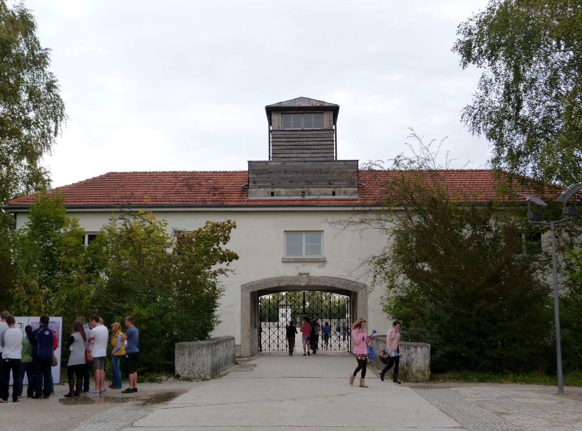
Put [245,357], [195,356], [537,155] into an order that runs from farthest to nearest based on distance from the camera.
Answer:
1. [245,357]
2. [537,155]
3. [195,356]

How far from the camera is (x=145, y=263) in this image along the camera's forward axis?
15344 mm

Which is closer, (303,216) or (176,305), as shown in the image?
(176,305)

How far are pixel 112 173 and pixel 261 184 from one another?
7.48 m

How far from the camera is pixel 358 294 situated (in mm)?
22297

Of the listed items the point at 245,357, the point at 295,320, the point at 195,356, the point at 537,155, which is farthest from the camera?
the point at 295,320

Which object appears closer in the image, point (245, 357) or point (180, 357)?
point (180, 357)

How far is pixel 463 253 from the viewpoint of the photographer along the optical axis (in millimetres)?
14750

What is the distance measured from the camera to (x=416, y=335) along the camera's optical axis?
15.0 meters

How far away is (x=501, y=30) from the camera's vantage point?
17734 millimetres

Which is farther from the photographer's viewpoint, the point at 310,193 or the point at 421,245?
the point at 310,193

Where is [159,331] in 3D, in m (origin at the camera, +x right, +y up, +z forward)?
(-3.32, -2.91, 14.35)

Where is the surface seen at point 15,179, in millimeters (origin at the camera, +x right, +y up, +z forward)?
(-10708, 1390, 22156)

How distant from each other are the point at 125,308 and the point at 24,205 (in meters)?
10.8

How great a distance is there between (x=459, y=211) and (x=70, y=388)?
36.4 ft

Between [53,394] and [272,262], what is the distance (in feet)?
38.3

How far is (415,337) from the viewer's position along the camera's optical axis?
591 inches

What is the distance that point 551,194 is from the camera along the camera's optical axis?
70.5 feet

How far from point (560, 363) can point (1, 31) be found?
797 inches

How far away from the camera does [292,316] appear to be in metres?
28.8

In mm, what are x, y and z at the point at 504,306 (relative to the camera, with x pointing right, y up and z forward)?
(5315, -2258, 14188)

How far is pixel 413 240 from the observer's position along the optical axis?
17688 millimetres

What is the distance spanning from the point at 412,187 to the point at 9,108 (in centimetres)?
1490
